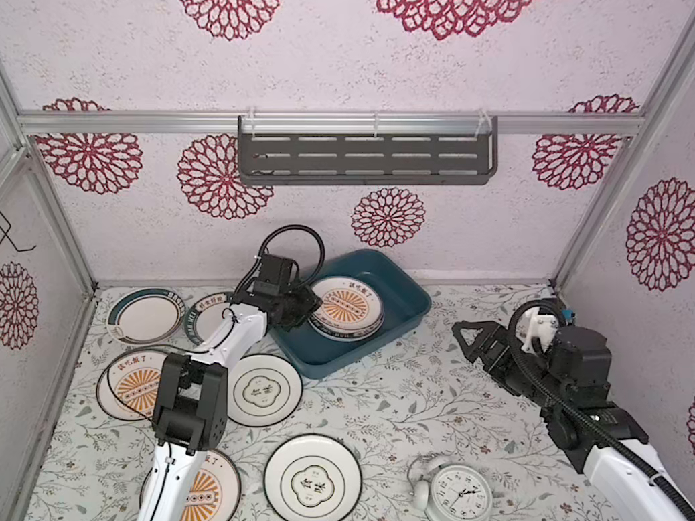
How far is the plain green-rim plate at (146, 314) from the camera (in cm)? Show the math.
Edge pixels: (108, 314), (185, 314)
True size ~ 18.1 cm
Size in pixels = 185 - 108 = 77 px
Focal length ~ 500 px
Depth = focal length * true size / size in pixels = 500 * 18.1 / 77 = 117.5 cm
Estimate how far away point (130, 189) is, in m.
1.082
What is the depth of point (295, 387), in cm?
104.1
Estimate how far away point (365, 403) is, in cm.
102.4
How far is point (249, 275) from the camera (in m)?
0.930
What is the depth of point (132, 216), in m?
1.139
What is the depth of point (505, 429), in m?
0.987
